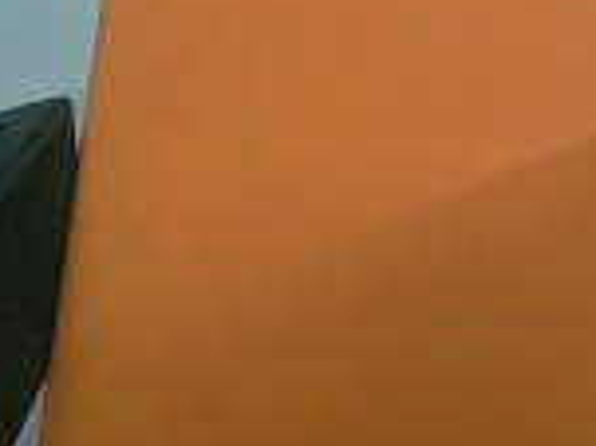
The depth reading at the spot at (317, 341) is 8 cm.
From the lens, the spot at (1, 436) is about 8 cm away.
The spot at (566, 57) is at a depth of 9 cm.
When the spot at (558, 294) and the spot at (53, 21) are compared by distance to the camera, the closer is the spot at (558, 294).
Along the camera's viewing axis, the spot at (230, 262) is 8 cm out.
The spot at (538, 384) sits 8 cm from the camera.
